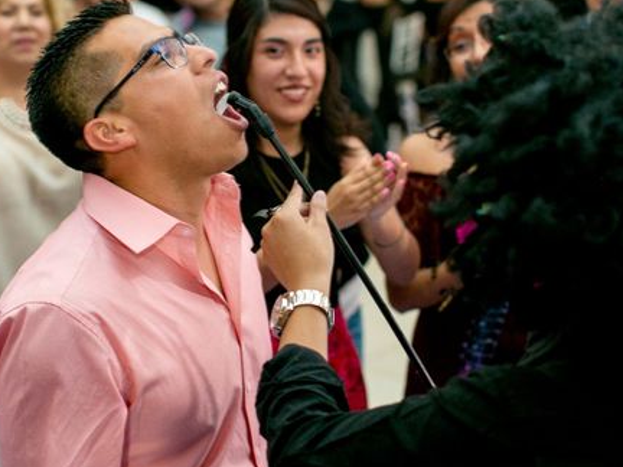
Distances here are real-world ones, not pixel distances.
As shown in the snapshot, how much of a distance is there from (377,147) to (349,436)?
5.34 feet

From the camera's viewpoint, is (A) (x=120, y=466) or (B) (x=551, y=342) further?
(A) (x=120, y=466)

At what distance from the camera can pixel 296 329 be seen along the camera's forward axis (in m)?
1.27

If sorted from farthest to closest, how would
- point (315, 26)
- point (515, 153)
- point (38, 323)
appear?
1. point (315, 26)
2. point (38, 323)
3. point (515, 153)

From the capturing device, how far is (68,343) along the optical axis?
1.30 m

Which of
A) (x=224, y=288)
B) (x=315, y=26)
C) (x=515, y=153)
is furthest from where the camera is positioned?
(x=315, y=26)

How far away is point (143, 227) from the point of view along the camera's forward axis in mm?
1435

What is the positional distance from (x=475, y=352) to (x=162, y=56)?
3.04ft

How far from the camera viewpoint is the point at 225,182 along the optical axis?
1726 millimetres

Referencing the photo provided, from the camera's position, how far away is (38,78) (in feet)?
5.10

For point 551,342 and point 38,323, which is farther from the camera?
point 38,323

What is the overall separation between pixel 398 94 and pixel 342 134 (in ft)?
23.2

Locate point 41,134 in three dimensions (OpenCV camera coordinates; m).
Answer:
(-0.39, -0.14, 1.57)

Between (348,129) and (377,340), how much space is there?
2392 millimetres

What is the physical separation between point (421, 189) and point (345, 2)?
6.33 m

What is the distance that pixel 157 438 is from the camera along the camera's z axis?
1.38 m

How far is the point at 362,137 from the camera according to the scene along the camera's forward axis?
8.28ft

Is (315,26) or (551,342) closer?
(551,342)

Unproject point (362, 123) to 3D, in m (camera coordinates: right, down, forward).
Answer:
(0.12, -0.26, 2.58)

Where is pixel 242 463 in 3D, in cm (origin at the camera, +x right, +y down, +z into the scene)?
(-10, 33, 153)

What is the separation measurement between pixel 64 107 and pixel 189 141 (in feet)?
0.62

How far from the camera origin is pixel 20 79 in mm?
2738

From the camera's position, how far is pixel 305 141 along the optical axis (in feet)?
7.93
